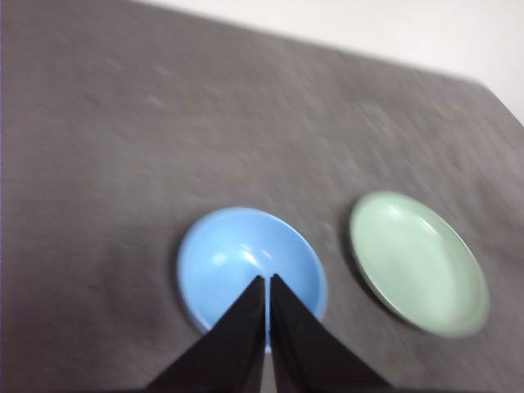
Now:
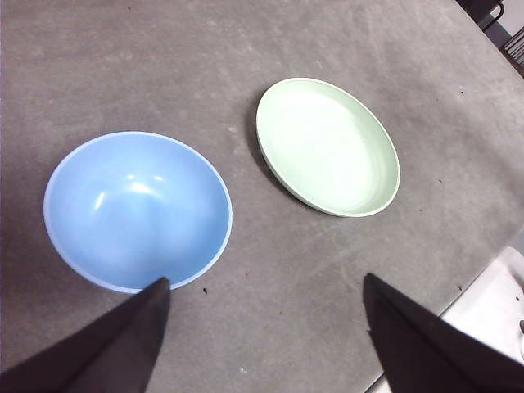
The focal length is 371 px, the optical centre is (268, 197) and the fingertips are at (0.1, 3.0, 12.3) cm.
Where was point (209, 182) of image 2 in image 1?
[307, 264]
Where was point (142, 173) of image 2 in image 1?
[254, 246]
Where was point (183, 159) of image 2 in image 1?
[290, 241]
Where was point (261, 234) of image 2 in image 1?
[341, 327]
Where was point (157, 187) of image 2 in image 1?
[262, 261]
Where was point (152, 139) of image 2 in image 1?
[270, 220]
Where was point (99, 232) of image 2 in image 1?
[212, 287]
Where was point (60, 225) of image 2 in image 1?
[191, 273]
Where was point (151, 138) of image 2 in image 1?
[269, 219]
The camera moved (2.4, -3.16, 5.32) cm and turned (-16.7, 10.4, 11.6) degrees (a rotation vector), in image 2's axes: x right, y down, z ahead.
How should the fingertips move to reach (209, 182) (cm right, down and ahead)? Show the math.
Same point in image 1: (307, 264)
Lens distortion: small
With the camera's turn undone = (307, 264) rotated by (16.7, -10.4, -11.6) degrees = (241, 153)
Parallax in x = 241 - 209 = 32 px
Pixels from centre = 241 - 268 = -27 px
Depth = (focal length * move right - pixels from centre * move ahead) / parallax = (371 * 2.4 - (-27) * 5.32) / 32 = (890.4 - (-143.64)) / 32 = 1034.04 / 32 = 32.3 cm
Right of the camera = (x - centre x) * depth / focal length = (209 - 268) * 32.3 / 371 = -5.1 cm
Down from the camera = (y - centre y) * depth / focal length = (182 - 197) * 32.3 / 371 = -1.3 cm
From the fingertips = (right, down, depth) - fingertips = (-5.1, -1.3, 32.3) - (0.1, 3.0, 12.3) = (-5.2, -4.3, 20.0) cm
If I closed now, would that point be between the fingertips? no
